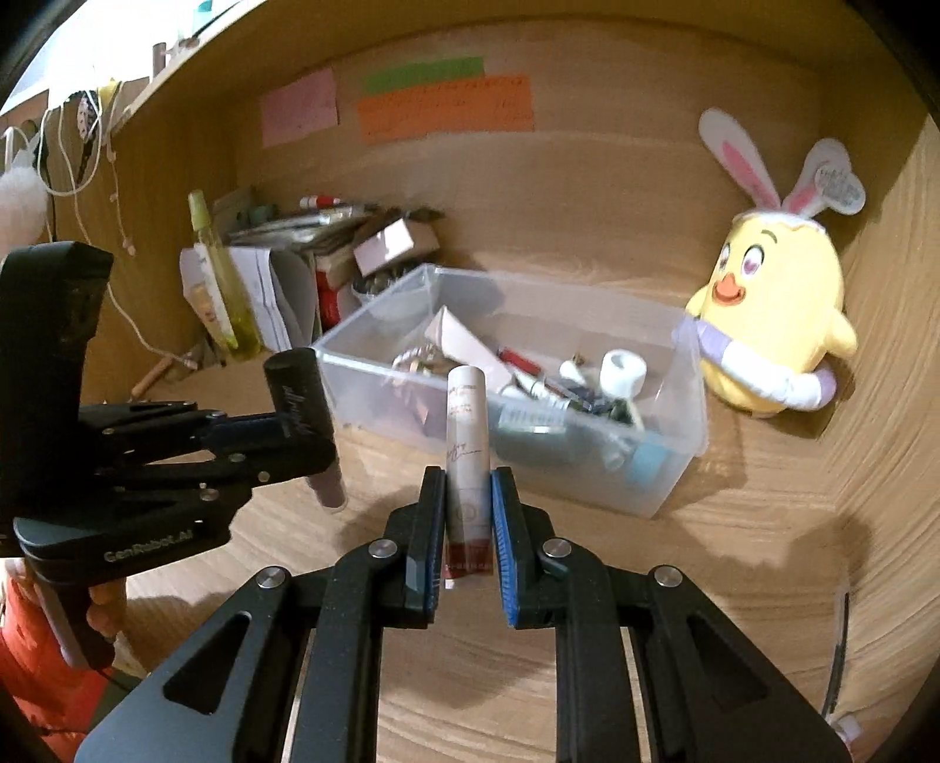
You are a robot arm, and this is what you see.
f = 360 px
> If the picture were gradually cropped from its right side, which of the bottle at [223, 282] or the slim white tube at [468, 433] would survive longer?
The bottle.
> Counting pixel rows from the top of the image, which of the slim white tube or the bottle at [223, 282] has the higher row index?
The slim white tube.
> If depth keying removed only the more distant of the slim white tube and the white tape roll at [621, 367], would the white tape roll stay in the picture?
No.
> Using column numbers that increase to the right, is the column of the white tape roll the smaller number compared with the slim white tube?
No.
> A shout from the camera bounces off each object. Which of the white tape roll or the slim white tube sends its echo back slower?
The white tape roll.
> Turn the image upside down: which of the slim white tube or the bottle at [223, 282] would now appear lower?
The bottle.
